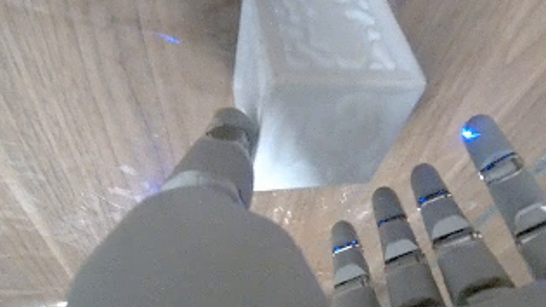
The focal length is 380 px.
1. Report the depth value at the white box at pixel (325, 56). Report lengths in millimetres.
120 millimetres or so.
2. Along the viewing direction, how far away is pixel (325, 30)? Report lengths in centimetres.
About 13.0 centimetres.
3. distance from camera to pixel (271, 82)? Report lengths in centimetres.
Roughly 10.9 centimetres from the viewpoint.
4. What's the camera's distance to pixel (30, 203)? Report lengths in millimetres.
Its depth is about 225 millimetres.
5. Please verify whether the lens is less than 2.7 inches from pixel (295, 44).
nope
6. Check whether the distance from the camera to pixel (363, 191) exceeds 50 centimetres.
nope
